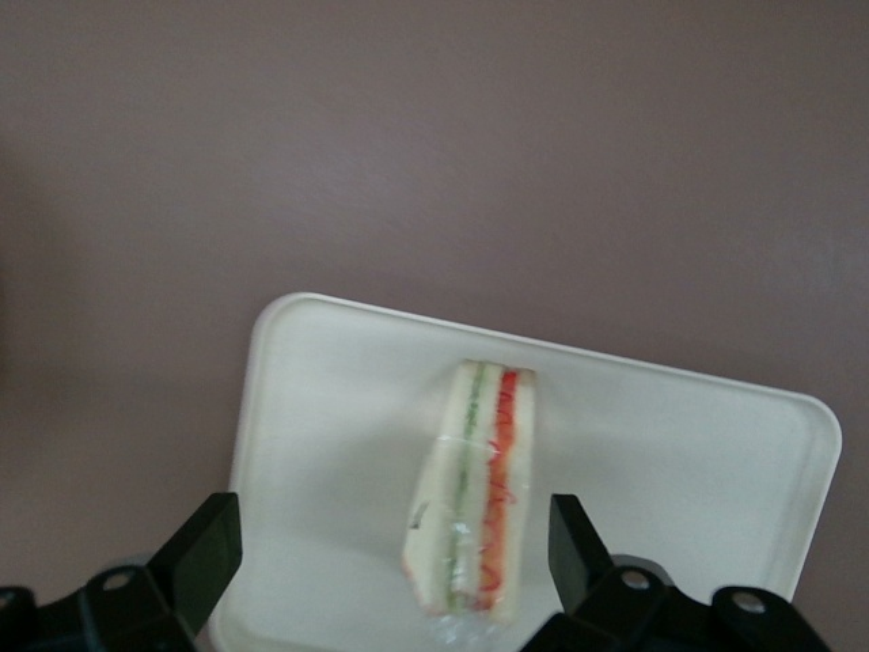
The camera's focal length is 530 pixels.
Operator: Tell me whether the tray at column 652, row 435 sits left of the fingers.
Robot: no
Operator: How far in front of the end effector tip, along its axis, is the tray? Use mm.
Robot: 172
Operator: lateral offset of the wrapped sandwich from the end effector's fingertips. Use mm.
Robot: right 33
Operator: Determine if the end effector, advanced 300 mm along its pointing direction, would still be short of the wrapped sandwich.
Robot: no
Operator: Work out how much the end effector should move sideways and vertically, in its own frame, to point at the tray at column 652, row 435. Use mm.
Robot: right 152, down 43
